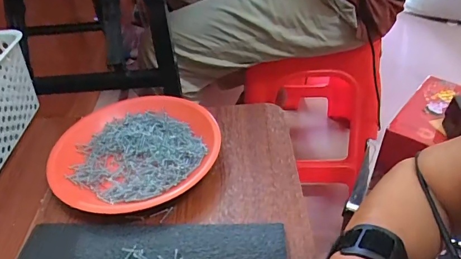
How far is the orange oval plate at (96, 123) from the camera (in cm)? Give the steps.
Edges: (47, 182), (219, 125)
Real span ≈ 21.5 cm
Span in the image = √((219 − 47)² + (182 − 125)²) = 181 px
Focal length ≈ 370 px
Distance = focal length × real span ÷ span in the image = 370 × 21.5 ÷ 181 = 44.0 cm
